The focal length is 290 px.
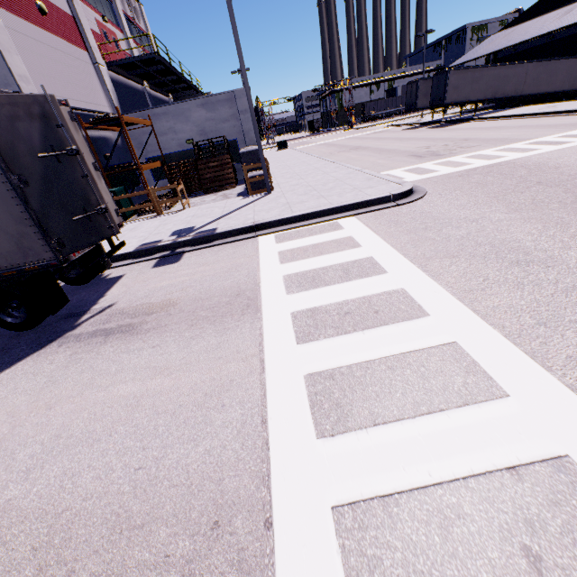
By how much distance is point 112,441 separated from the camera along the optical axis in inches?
124

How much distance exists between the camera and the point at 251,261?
6.95 m

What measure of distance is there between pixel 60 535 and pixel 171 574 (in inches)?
44.7

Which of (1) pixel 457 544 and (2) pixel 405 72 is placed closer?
(1) pixel 457 544

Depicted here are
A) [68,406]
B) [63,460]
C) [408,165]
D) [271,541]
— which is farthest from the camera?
[408,165]

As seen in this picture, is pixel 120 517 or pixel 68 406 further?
pixel 68 406

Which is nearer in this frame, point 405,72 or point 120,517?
point 120,517

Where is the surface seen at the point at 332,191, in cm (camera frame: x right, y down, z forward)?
(162, -360, 1070)

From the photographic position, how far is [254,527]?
2199mm

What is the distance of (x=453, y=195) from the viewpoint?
8.46 meters

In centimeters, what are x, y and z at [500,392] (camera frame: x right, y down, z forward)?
(205, 100, 278)

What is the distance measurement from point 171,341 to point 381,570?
3811 millimetres

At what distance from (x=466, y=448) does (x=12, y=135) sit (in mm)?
7354

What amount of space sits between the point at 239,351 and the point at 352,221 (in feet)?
18.0

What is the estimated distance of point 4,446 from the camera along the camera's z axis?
3357 millimetres

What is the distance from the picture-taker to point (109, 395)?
3781mm

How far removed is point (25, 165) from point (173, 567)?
237 inches

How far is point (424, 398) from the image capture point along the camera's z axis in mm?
2879

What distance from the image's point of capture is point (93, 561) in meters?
2.21

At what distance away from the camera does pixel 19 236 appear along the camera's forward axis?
503cm

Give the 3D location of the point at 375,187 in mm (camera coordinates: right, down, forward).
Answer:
(3025, -3527, 10031)

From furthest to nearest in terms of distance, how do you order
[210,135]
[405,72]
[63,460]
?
[405,72] > [210,135] > [63,460]

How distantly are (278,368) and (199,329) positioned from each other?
5.79 ft
